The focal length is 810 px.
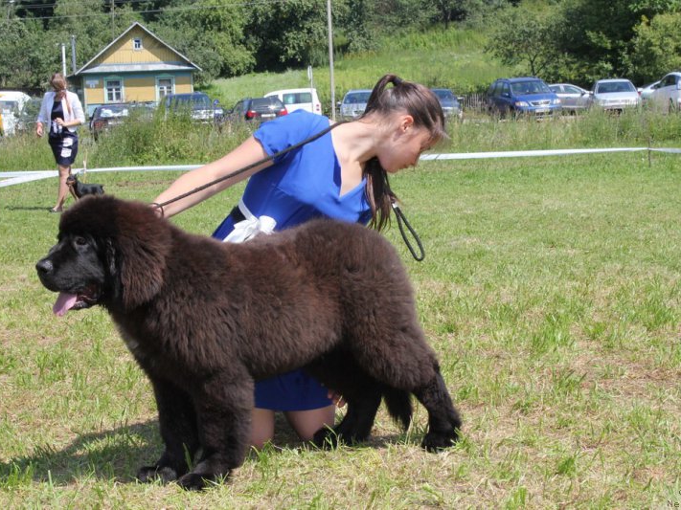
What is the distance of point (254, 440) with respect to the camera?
158 inches

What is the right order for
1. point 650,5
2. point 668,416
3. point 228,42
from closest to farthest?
point 668,416 < point 650,5 < point 228,42

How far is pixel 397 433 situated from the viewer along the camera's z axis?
409 centimetres

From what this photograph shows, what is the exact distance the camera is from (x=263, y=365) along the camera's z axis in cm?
333

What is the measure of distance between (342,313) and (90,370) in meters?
2.30

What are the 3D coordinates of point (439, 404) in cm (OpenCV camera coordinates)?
(45, 68, 368)

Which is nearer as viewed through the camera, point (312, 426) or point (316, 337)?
point (316, 337)

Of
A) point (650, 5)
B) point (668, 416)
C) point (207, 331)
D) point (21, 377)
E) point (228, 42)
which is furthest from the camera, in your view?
point (228, 42)

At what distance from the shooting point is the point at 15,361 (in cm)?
523

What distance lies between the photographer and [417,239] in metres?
4.14

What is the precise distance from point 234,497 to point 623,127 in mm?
19203

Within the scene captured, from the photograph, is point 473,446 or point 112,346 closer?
point 473,446

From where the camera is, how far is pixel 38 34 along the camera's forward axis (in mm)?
71675

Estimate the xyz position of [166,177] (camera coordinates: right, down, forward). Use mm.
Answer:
(-3876, -1725, 18023)

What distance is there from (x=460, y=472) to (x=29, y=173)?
1352 cm

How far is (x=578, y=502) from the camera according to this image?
10.3 ft

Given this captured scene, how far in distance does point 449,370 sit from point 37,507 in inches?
97.2

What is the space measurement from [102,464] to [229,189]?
38.4ft

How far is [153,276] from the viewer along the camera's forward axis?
10.0 ft

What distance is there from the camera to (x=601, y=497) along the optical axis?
316cm

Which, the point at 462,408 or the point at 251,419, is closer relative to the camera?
the point at 251,419

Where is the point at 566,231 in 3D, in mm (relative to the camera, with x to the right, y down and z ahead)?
(2614, -277, 9446)

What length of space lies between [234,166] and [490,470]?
1.77 metres
